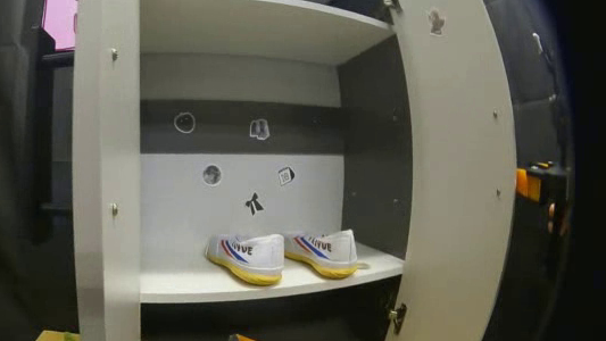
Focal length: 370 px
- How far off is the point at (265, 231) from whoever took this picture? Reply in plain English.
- It's about 78.4cm away.
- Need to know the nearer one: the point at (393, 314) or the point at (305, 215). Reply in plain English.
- The point at (393, 314), by the look of it.
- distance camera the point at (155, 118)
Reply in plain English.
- 63.9cm from the camera.
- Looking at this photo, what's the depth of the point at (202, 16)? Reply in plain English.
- Depth: 52.3cm.
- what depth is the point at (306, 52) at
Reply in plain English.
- Looks like 76.4cm.
